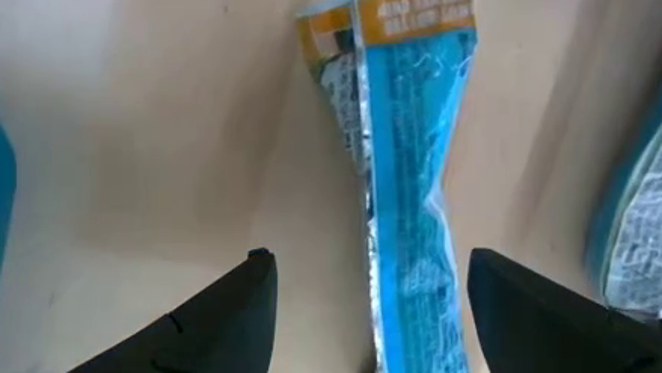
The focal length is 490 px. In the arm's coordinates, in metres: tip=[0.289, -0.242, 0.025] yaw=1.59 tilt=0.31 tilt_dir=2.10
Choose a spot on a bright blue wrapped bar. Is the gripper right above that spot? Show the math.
Bright blue wrapped bar: pixel (407, 210)
Spot straight below the gripper: (369, 262)
Gap right in the picture ~ 0.009 m
Gap up in the picture ~ 0.012 m
Picture right, in the arm's axes = (cos(yaw), sin(yaw)) = (cos(1.59), sin(1.59)) = (-0.019, 1.000)
Picture up, in the arm's axes = (-sin(yaw), cos(yaw)) = (-1.000, -0.019)
Move = gap right * picture right + gap up * picture up = 0.009 * (-0.019, 1.000) + 0.012 * (-1.000, -0.019) = (-0.012, 0.009) m
New position = tip + move = (0.289, -0.242) + (-0.012, 0.009) = (0.277, -0.233) m
Distance to move = sqrt((-0.012)**2 + 0.009**2) = 0.015 m
Lined up (within 0.02 m)? 0.015 < 0.02, so yes
